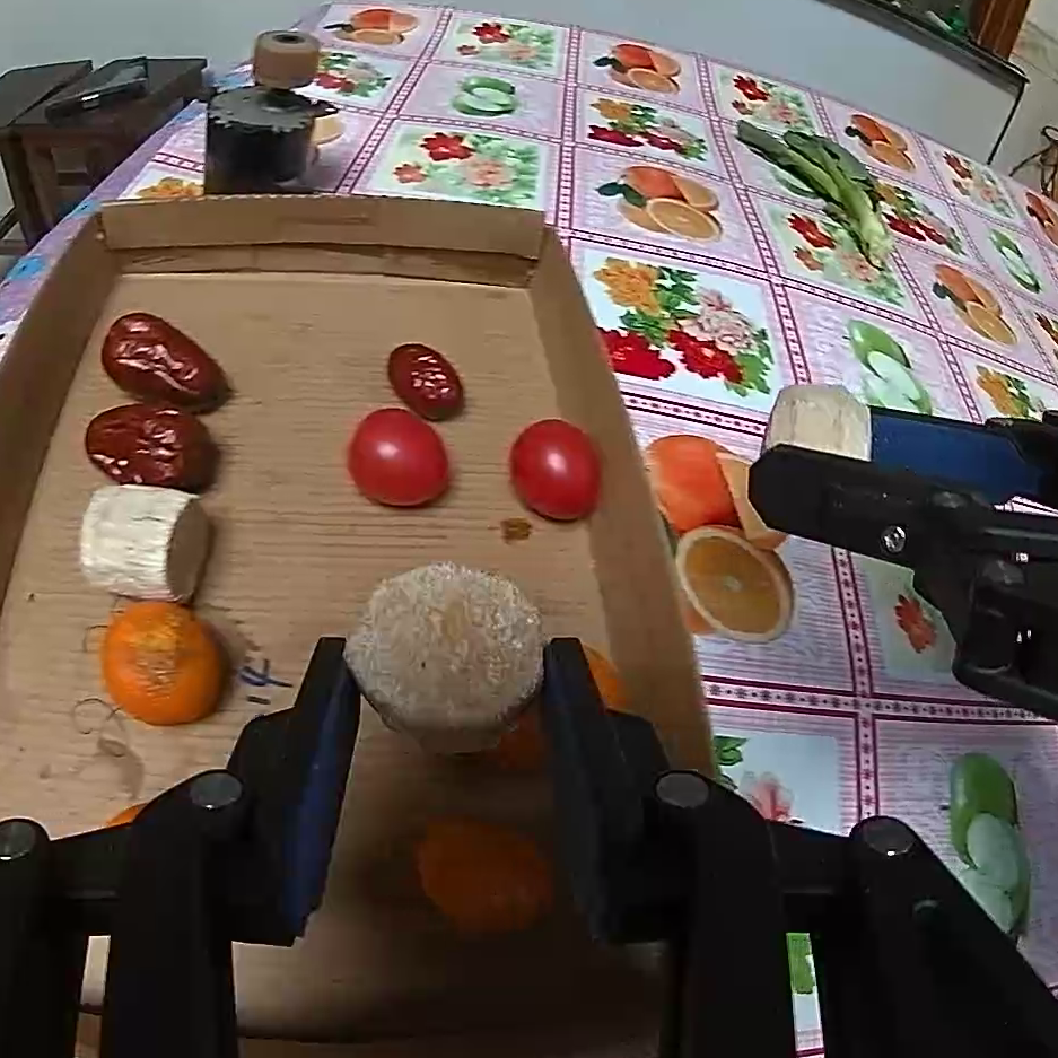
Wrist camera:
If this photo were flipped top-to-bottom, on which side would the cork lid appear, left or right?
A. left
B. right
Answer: A
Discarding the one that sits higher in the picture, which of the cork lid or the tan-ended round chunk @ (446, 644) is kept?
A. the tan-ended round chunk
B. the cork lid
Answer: A
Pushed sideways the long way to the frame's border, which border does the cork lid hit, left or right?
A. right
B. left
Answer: A
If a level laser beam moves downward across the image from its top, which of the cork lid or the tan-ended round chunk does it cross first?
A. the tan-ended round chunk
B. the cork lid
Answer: B
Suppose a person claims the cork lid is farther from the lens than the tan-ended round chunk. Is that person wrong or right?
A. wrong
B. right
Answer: B
